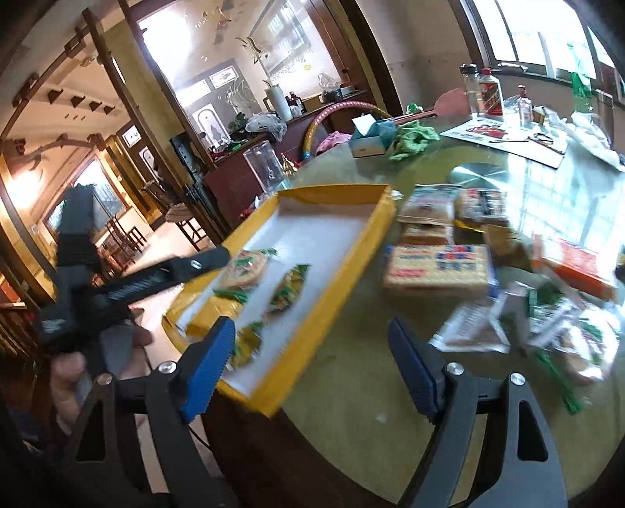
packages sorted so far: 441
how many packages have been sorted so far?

441 packages

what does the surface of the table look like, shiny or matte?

it's shiny and glassy, with light from the window reflecting off it.

So how far away from us is the spot seen at x=370, y=137 in this picture in centimeters? Return JSON.

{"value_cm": 47.5}

between the yellow-rimmed white tray seen at x=339, y=194 and pixel x=220, y=74 which is further from camera
Return JSON.

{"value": "pixel x=220, y=74"}

Report the depth difference of the spot seen at x=437, y=267 with respect to pixel x=181, y=390. (in centimeters) Return JSON.

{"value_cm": 14.0}

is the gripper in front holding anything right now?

no, its jaws are open with nothing gripped between them.

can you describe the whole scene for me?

it's a room with a round glass-topped table covered in packaged snacks, bottles, papers and other clutter, with a yellow-edged white tray at the near side. there are windows and mirrors behind it, and more chairs off to the left. a hand holding another black gripper device is visible on the left.

